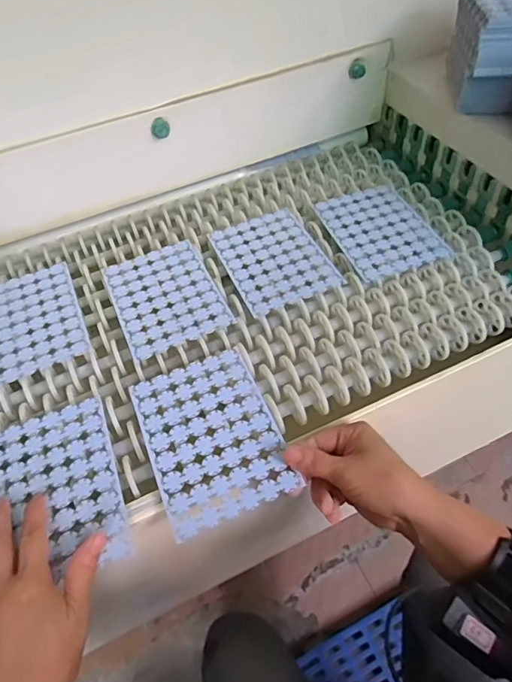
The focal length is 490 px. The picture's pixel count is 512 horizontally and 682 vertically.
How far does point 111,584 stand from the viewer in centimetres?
59.4

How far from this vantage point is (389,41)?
25.52 inches

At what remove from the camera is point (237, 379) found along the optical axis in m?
0.49

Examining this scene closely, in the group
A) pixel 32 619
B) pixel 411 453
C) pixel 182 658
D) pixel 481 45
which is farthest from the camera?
pixel 182 658

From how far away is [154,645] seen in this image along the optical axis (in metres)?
1.17

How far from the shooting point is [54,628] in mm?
344

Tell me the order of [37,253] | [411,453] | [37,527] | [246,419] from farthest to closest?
[411,453] > [37,253] > [246,419] > [37,527]

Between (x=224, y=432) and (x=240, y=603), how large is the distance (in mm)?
909

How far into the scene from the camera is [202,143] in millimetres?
681

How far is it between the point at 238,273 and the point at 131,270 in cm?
13.4

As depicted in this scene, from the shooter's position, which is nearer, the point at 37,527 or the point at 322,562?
the point at 37,527

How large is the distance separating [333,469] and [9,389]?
1.113 ft

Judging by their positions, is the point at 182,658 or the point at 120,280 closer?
the point at 120,280

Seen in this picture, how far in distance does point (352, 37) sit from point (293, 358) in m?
0.47

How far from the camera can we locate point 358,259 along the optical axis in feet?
1.92

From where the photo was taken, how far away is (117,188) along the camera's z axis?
68.2 cm

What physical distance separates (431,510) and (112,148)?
582 millimetres

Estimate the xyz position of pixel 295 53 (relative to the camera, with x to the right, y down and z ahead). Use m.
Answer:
(0.056, -0.410, 0.669)

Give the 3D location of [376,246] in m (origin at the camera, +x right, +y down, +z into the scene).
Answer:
(0.147, -0.118, 0.597)

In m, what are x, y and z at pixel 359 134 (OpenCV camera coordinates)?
(0.164, -0.332, 0.764)

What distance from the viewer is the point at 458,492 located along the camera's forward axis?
4.460 ft

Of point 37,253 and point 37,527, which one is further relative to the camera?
point 37,253

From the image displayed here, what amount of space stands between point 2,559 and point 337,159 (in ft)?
2.13
